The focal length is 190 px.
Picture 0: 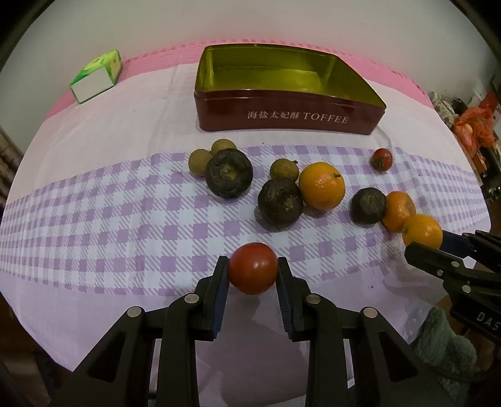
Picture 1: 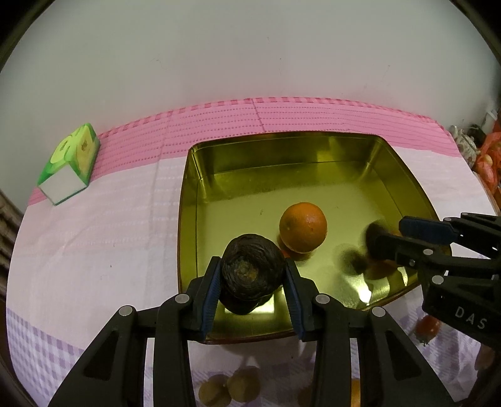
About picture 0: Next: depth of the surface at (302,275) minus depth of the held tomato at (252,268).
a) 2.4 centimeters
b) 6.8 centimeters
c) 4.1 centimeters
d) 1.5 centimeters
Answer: c
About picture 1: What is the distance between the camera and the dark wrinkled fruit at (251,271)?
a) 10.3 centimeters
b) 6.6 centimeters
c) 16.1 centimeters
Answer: a
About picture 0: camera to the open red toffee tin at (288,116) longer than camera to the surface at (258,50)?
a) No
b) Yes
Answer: a
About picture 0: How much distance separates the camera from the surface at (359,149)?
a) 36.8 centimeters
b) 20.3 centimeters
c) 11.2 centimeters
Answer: b
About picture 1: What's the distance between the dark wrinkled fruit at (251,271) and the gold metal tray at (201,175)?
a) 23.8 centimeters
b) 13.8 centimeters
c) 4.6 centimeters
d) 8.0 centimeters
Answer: b
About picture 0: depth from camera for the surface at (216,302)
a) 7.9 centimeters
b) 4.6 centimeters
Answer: a
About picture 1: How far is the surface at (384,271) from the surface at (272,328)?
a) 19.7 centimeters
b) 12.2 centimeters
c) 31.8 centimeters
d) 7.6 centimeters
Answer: b
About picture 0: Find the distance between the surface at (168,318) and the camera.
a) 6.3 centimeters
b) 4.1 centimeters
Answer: a
